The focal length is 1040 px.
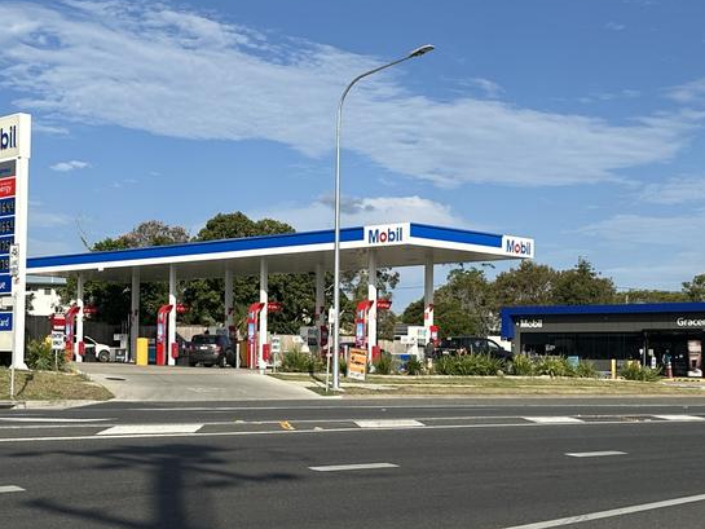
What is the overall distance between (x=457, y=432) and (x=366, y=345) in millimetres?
23737

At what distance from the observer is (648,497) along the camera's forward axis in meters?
11.4

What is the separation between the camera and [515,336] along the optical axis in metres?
71.3

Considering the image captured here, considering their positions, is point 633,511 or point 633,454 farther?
point 633,454

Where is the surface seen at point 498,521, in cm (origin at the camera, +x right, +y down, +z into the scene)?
(135, 238, 955)

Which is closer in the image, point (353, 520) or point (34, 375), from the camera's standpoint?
point (353, 520)

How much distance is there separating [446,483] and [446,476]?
57cm

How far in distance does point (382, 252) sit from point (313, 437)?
29.0m

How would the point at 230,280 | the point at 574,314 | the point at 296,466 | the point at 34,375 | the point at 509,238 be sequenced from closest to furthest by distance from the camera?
the point at 296,466
the point at 34,375
the point at 509,238
the point at 230,280
the point at 574,314

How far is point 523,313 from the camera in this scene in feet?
231

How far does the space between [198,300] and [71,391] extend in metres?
51.1

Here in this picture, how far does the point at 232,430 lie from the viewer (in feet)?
58.2

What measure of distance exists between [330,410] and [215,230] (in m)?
56.4

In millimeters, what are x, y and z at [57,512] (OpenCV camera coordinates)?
(-2603, 2193, 9225)

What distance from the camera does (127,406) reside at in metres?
24.1

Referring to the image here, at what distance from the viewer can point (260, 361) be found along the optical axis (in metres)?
42.4

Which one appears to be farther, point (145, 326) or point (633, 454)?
point (145, 326)

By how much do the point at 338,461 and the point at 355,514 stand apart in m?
4.10

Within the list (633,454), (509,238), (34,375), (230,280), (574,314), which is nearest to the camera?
(633,454)

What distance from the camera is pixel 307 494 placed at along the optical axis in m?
10.8

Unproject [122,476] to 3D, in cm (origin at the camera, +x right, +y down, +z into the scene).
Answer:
(-252, 232, 1142)

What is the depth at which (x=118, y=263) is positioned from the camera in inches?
2077

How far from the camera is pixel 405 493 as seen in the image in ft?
36.4
